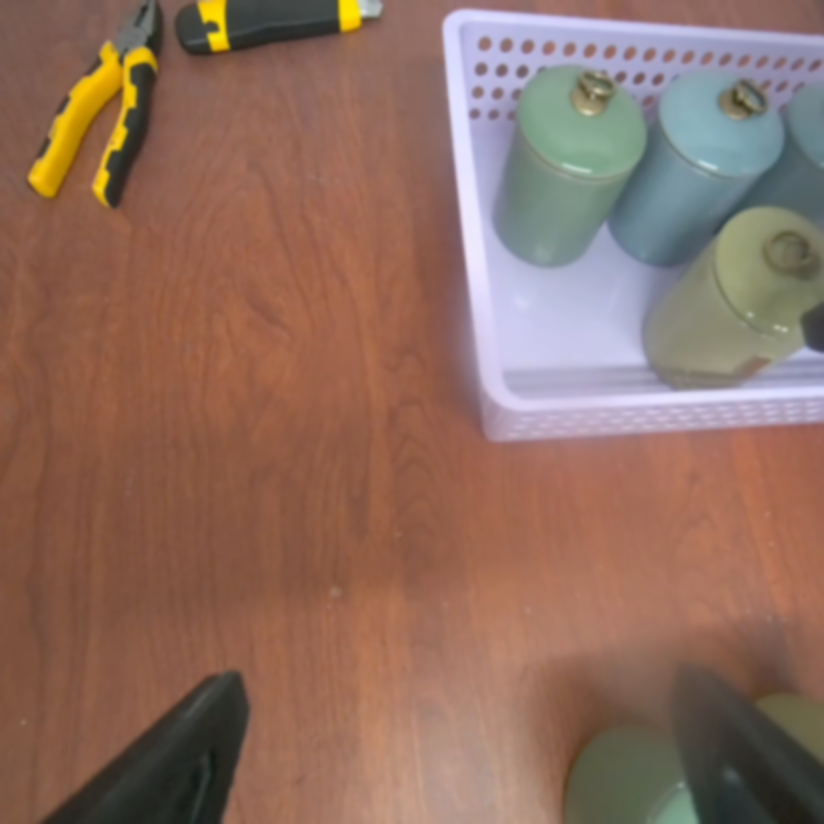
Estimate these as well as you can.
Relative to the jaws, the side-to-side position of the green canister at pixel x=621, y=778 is 71 millimeters right.
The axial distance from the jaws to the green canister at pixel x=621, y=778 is 55 millimeters.
